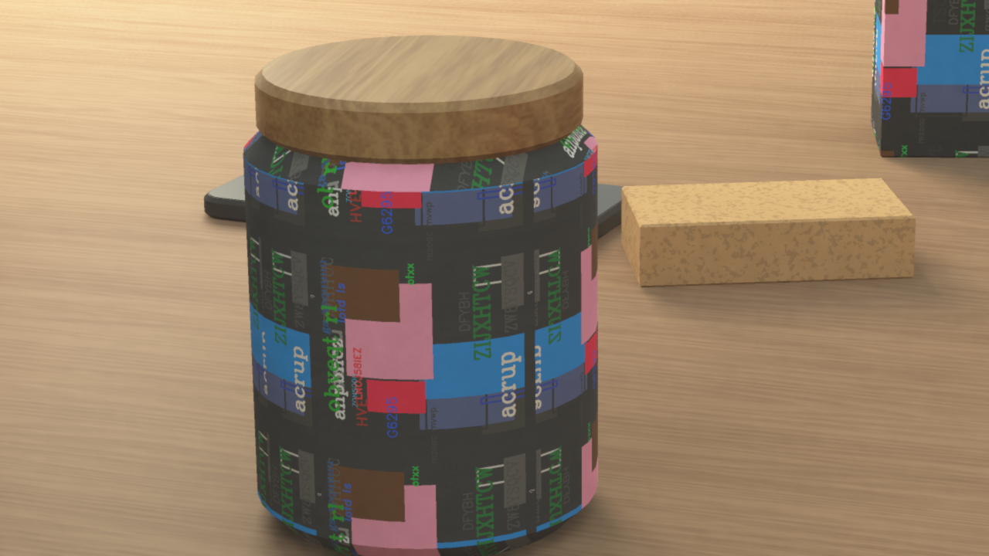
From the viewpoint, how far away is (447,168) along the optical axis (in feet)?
1.978

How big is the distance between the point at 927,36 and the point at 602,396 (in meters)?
0.307

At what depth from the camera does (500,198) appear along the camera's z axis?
0.605 metres

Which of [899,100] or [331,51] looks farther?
[899,100]

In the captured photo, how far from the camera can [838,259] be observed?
0.849 m

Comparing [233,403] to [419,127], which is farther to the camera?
[233,403]

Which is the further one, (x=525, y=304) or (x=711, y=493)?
(x=711, y=493)

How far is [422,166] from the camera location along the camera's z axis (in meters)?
0.603

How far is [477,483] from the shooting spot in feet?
2.044

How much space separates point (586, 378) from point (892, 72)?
392 mm

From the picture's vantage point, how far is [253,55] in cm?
120.5

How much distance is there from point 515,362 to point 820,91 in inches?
20.75

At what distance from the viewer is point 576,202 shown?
62.3 cm

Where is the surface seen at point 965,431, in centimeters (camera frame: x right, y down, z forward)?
(13.1, 4.3, 71.6)

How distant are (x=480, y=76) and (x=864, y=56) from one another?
1.929 ft

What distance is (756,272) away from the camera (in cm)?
84.8

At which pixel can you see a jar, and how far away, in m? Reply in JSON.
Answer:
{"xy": [423, 294], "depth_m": 0.607}

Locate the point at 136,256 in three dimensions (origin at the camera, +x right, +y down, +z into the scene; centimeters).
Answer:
(-12.4, -0.7, 89.0)
